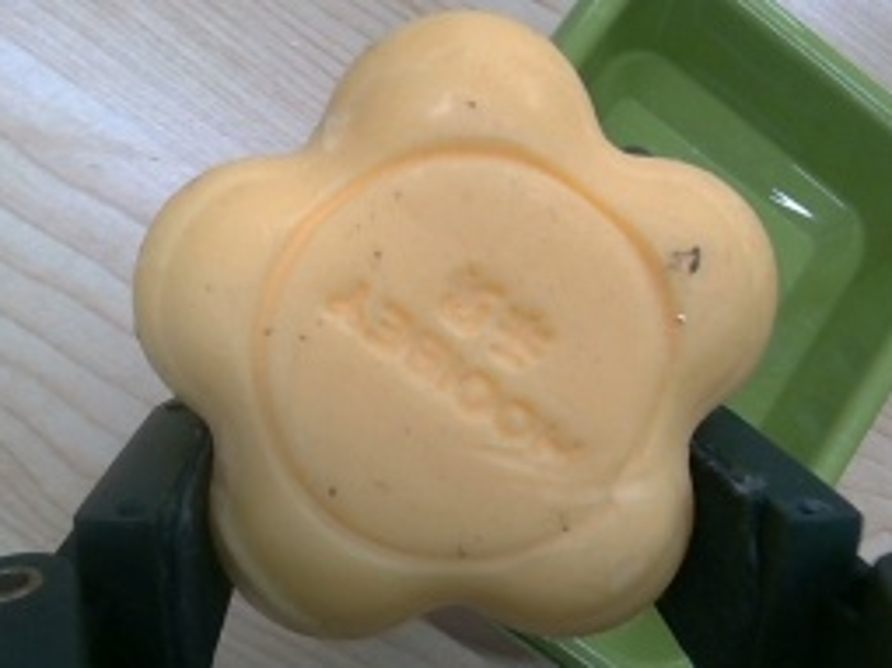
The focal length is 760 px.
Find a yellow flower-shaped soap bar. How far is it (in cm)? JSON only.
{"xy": [456, 295], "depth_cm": 7.1}
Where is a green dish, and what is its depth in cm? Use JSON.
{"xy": [722, 89], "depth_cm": 16.8}
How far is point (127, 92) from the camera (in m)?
0.167
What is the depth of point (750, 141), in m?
0.172
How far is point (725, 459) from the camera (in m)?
0.080
